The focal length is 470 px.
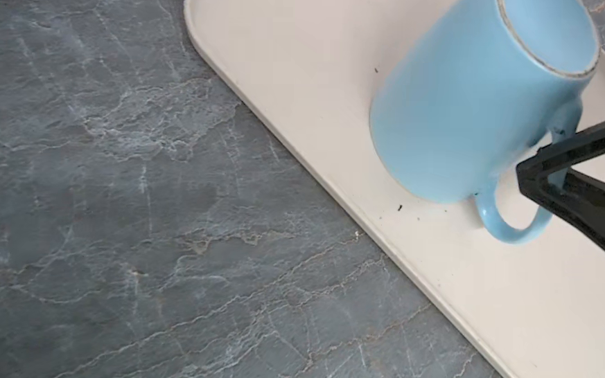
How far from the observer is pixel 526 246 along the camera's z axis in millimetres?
268

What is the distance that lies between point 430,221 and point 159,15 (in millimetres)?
175

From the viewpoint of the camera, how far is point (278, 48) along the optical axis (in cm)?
26.4

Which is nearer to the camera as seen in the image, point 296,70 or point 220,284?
point 220,284

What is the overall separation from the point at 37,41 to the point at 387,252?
18.6 centimetres

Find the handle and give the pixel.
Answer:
(517, 219)

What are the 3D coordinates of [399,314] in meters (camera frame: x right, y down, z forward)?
(0.051, 0.060, 0.232)

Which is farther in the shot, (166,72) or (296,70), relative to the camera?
(296,70)

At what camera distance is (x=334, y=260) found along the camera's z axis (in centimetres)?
23.2

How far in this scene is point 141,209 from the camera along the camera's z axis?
215mm

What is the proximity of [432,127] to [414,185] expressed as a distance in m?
0.04

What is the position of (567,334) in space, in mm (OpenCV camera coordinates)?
(157, 80, 255)

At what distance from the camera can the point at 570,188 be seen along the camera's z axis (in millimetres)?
187

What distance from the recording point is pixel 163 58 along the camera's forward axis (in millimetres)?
243

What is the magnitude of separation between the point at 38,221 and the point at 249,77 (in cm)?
11.3

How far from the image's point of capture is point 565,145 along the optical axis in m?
0.17

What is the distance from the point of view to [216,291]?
0.693 ft

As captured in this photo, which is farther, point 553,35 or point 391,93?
point 391,93
